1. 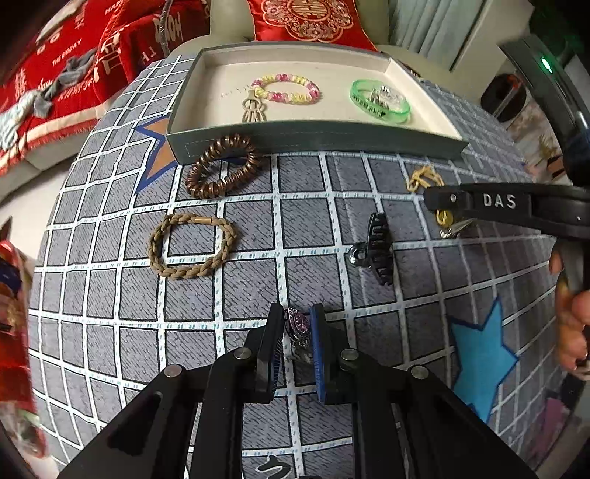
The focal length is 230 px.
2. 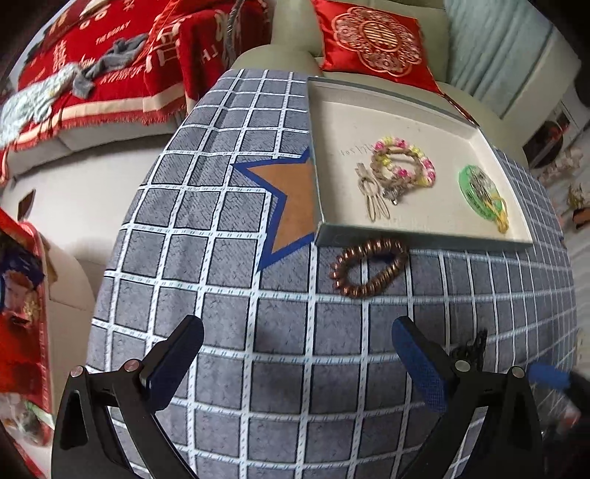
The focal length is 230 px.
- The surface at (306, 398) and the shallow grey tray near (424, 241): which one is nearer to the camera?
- The surface at (306, 398).
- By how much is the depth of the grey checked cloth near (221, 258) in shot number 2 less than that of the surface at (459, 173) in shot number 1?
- 2.7 cm.
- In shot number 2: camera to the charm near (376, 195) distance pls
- 18.7 cm.
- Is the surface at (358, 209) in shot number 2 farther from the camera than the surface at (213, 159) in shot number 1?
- Yes.
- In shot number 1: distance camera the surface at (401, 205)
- 16.0 cm.
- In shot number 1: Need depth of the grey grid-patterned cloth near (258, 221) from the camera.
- 14.2 cm.
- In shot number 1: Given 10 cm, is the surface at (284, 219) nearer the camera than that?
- No.
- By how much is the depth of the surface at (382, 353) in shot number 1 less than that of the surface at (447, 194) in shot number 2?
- 8.3 cm.
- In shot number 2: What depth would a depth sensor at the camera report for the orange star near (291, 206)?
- 18.1 cm.
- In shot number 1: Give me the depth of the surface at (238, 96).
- 18.4 cm.
